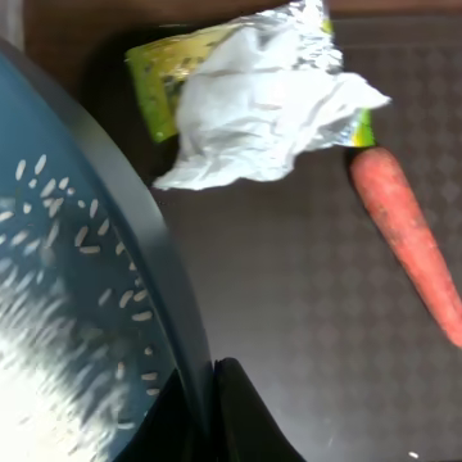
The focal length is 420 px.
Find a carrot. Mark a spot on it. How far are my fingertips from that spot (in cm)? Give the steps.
Where the fingertips would meet: at (199, 379), depth ≈ 9.5 cm
Carrot: at (381, 181), depth ≈ 24.5 cm
Forward = object depth − fingertip depth = 24.5 − 9.5 = 15.0 cm
Right of the fingertips ≈ 10.6 cm
Down from the fingertips ≈ -6.3 cm
Distance = √(forward² + right² + down²) = √(15.0² + 10.6² + (-6.3)²) = 19.4 cm
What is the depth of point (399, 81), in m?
0.278
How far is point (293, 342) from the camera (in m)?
0.260
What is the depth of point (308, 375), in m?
0.259
